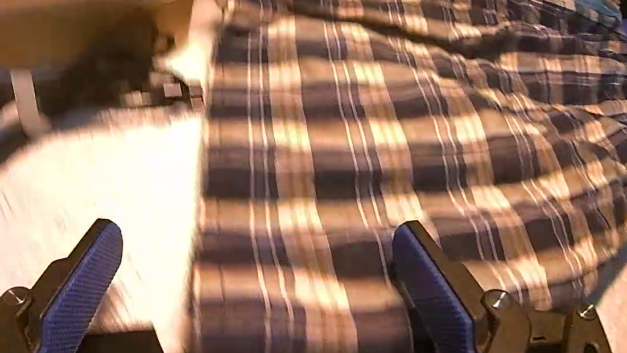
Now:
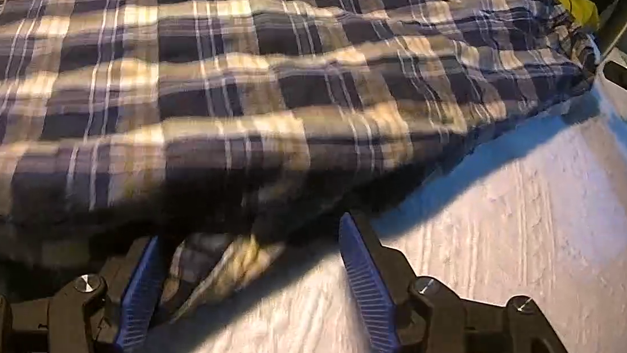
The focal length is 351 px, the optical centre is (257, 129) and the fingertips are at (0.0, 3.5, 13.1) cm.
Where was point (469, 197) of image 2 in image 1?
[605, 302]
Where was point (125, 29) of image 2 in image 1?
[377, 150]
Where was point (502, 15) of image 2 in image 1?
out of view
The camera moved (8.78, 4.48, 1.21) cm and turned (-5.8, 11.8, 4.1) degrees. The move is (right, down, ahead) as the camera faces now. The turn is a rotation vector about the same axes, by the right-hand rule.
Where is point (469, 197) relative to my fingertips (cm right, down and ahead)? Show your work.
Match in image 1: (605, 302)
Lens distortion: too large to triangulate
Depth by eye: about 14.7 cm
Right of the camera: about 10.4 cm
Down from the camera: about 3.3 cm
From the fingertips = (right, down, depth) - fingertips = (10.4, 3.3, 14.7) - (0.0, 3.5, 13.1) = (10.4, -0.2, 1.6) cm
Between the fingers? no
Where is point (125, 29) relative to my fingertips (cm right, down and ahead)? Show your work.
Match in image 1: (377, 150)
Lens distortion: too large to triangulate
Depth by eye: about 15.2 cm
Right of the camera: about -6.2 cm
Down from the camera: about -4.7 cm
From the fingertips = (right, down, depth) - fingertips = (-6.2, -4.7, 15.2) - (0.0, 3.5, 13.1) = (-6.2, -8.2, 2.1) cm
Between the fingers? no
